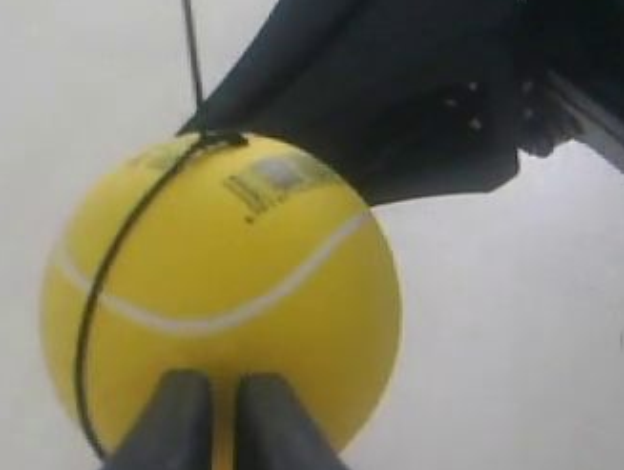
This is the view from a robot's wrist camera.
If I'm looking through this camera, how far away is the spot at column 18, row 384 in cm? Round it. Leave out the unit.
34
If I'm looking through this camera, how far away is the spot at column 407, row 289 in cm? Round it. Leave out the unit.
37
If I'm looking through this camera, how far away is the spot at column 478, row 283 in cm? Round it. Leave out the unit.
37
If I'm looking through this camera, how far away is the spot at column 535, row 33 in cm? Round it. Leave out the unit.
18
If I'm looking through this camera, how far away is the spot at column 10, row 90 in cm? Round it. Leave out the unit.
50
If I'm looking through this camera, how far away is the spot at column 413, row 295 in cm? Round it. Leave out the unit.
37
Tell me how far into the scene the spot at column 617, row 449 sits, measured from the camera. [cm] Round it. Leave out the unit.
31
